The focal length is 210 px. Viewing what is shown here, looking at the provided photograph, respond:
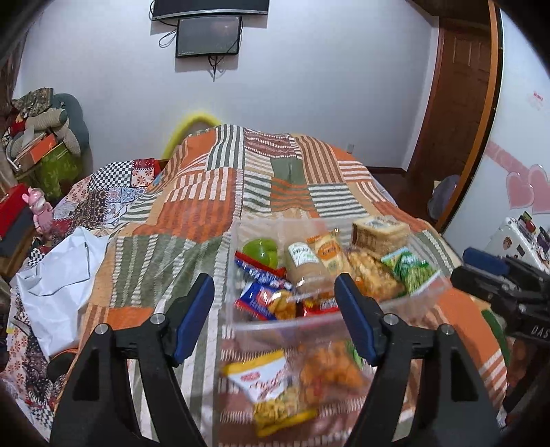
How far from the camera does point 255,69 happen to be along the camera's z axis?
3.722 feet

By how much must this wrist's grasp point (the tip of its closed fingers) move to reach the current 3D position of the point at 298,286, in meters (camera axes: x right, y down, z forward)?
(0.023, 0.028, 0.070)

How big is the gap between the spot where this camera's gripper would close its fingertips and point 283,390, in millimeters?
121

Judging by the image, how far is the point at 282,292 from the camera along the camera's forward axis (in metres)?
0.199

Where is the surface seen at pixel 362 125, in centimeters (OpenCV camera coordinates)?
(76.9, -86.0, 163.4)

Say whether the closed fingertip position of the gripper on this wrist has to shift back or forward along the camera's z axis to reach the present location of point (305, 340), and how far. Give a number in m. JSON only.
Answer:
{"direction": "forward", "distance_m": 0.062}

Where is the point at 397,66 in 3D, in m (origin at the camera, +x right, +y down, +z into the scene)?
(1.096, -1.395, 1.271)

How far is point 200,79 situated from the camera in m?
1.079

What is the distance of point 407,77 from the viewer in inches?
53.09

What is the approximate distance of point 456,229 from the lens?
1010 mm

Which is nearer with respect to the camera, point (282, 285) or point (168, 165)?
point (282, 285)

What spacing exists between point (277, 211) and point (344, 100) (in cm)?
144.4

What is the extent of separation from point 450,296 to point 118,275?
1.809 feet

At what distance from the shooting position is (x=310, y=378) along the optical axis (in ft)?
0.500

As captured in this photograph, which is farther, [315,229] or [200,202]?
[200,202]

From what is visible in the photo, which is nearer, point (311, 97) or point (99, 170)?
point (99, 170)

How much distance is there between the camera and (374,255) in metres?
0.245

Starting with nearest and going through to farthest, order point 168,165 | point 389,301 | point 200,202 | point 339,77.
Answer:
point 389,301, point 200,202, point 168,165, point 339,77

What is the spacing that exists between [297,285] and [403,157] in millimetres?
2448

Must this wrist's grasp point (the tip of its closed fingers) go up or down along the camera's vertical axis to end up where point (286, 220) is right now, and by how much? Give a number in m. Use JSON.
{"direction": "up", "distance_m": 0.037}

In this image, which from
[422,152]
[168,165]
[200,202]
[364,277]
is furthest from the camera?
[422,152]

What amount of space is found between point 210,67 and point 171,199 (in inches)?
44.42

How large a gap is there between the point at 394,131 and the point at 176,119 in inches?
77.03

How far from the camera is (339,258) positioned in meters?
0.247

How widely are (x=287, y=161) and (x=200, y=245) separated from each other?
16.74 inches

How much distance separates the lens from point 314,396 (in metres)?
0.139

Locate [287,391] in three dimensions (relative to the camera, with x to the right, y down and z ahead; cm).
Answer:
(1.1, 15.6, 14.8)
